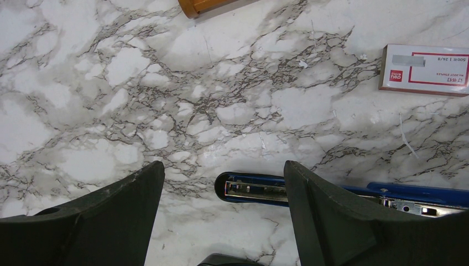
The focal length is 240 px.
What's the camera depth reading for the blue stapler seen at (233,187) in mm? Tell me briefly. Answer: Estimated at 219 millimeters.
